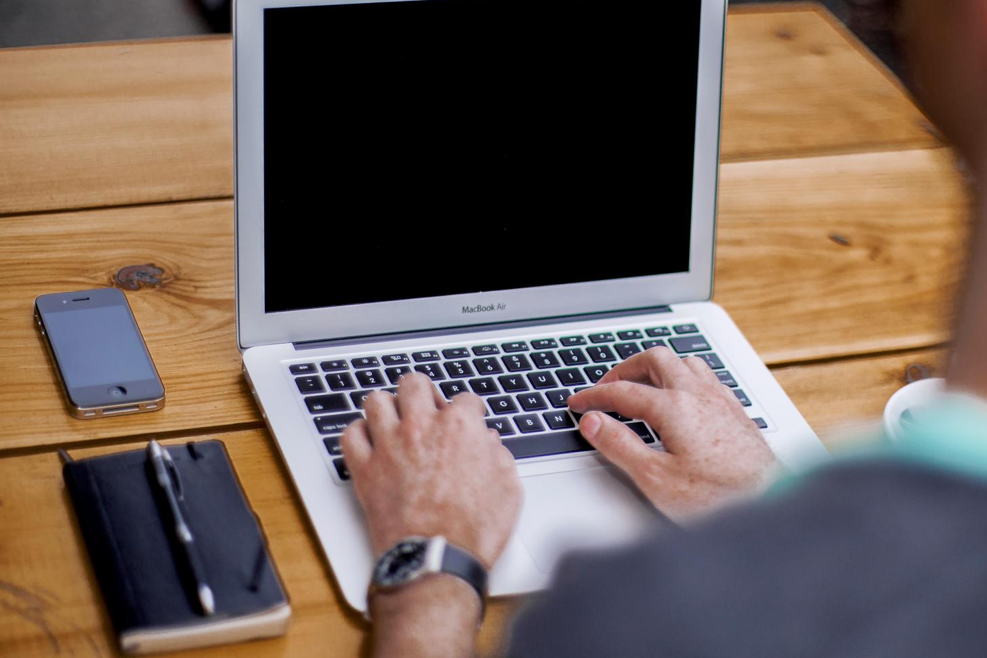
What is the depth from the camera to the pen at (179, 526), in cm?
173.2
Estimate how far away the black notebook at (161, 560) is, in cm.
173.0
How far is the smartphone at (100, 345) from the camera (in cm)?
189.0
